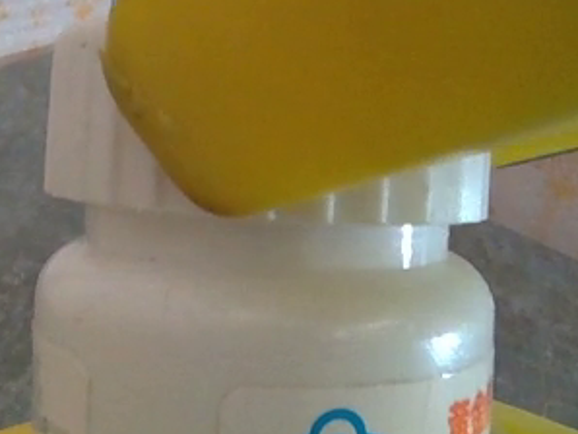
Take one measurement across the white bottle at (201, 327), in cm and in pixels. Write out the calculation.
Actual size ≈ 4.1 cm
Endpoints: (35, 326), (491, 331)
Size in pixels = √((491 - 35)² + (331 - 326)²) = 456 px
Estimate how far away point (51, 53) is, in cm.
74.1
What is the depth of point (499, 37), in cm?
4.0
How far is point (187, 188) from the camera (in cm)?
6.2
